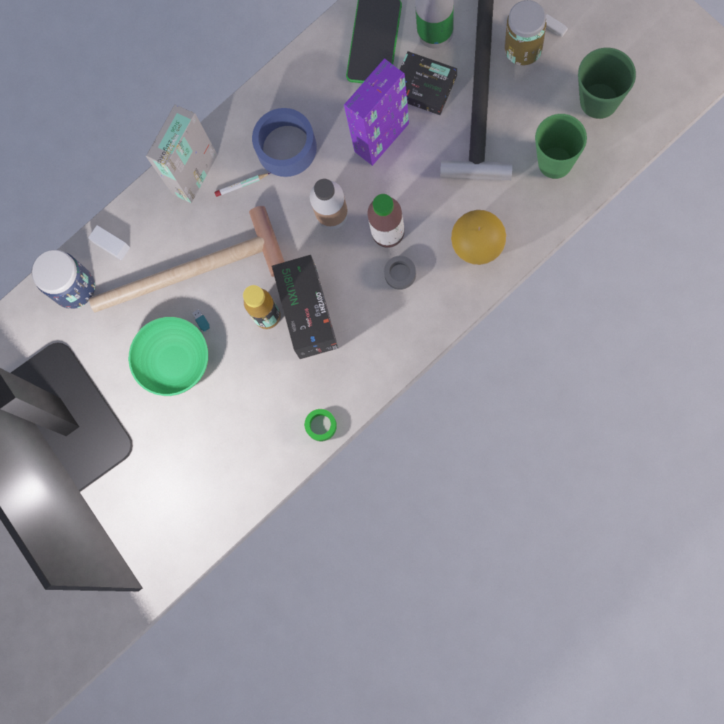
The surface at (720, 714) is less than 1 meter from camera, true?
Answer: nope
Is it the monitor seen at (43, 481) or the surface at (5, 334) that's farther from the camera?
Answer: the surface at (5, 334)
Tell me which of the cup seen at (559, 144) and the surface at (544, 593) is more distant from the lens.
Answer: the surface at (544, 593)
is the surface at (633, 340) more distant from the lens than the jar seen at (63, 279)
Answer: yep
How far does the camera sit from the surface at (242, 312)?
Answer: 1.85 meters
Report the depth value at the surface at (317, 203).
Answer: 1.77 meters
